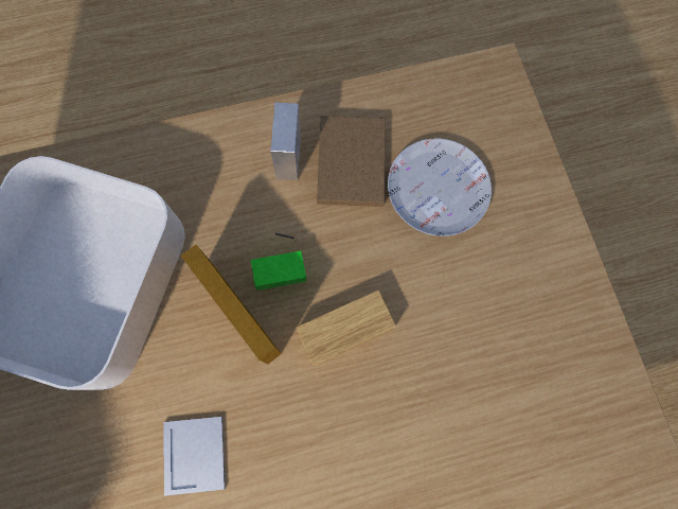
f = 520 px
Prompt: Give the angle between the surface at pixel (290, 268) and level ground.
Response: 0°.

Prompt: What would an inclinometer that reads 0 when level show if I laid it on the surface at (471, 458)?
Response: 0°.

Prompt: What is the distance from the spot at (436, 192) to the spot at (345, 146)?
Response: 18 cm.

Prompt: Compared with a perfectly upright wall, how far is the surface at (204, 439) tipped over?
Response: 90°.

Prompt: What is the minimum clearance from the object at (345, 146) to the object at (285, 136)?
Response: 4 cm.

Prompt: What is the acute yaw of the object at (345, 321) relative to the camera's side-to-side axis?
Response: 25°.

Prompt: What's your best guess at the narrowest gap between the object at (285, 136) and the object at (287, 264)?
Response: 14 cm.

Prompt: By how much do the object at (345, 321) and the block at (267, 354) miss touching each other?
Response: 4 cm.

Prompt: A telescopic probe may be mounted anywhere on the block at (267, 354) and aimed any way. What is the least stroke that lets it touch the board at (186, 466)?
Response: 11 cm.

